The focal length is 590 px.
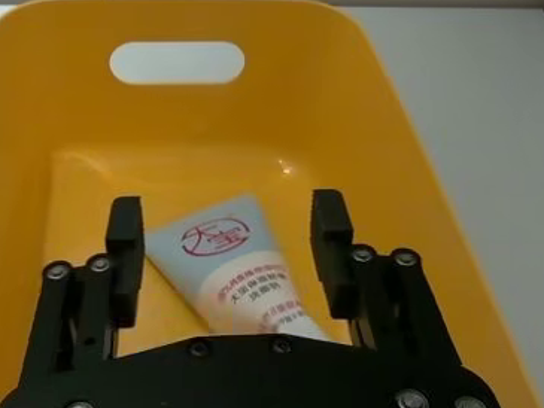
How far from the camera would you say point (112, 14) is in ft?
1.00

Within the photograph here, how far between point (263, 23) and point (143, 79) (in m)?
0.15

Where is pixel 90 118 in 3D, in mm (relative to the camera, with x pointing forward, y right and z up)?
(362, -116, 55)

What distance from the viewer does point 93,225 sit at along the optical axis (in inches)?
13.86

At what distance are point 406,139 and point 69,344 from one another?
0.20 metres

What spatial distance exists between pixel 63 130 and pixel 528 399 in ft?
0.95

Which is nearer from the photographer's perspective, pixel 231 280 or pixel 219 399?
pixel 219 399

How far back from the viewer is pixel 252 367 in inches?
4.68

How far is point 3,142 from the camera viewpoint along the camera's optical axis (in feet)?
0.94

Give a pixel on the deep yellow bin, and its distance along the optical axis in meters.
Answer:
(30,90), 0.322 meters

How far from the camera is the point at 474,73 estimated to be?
50.1 centimetres

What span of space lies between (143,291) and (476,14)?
415mm

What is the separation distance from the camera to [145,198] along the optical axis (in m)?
0.37

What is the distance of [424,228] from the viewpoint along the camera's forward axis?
0.27 meters

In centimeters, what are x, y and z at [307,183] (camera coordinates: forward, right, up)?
(39.9, 2.3, 1.4)

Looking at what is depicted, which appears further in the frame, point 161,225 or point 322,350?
point 161,225

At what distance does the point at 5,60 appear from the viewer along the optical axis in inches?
11.30

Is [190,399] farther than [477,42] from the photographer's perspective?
No
